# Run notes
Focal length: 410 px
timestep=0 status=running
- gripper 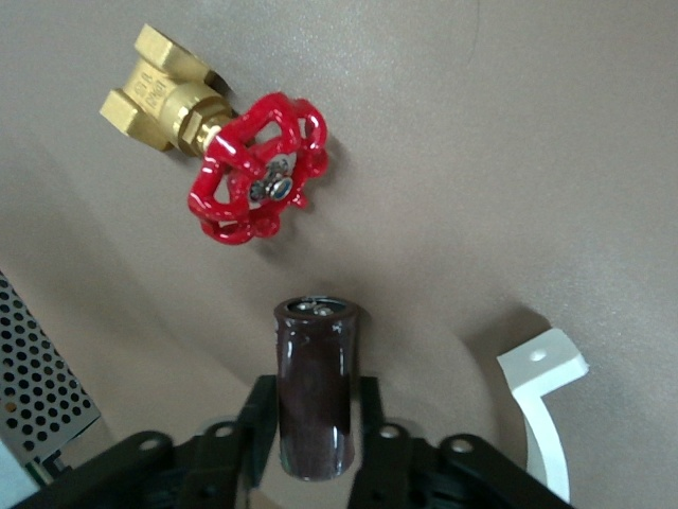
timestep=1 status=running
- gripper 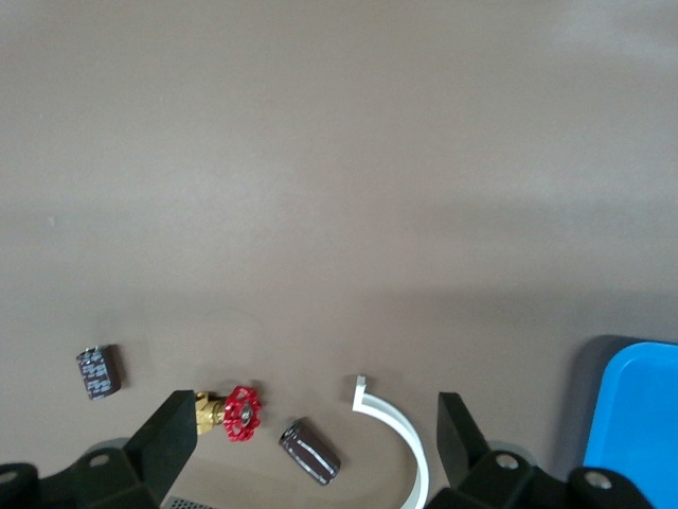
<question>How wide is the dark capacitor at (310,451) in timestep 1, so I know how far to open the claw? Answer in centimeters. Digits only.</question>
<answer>3.1</answer>
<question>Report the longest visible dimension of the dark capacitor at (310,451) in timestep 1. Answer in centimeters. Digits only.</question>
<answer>6.5</answer>
